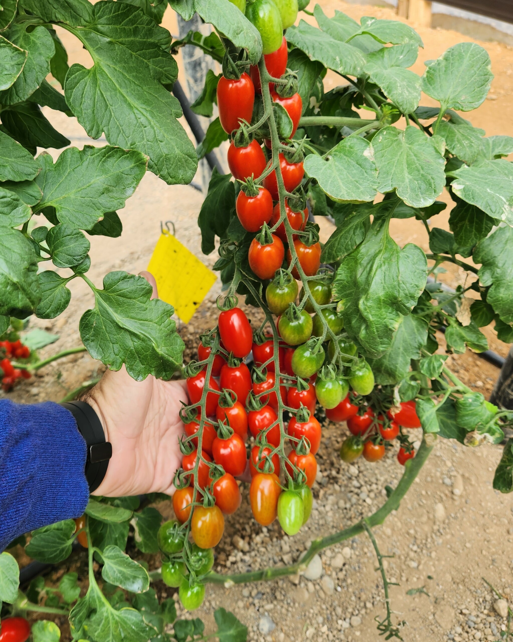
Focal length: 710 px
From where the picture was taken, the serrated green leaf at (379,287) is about 47 cm away.
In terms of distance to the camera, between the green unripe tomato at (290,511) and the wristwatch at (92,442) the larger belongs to the wristwatch.
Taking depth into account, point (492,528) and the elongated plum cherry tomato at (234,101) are 51 cm apart.
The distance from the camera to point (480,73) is 49 cm.
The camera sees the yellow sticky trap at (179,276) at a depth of 77 cm.
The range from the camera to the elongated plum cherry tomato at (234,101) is 44 cm.
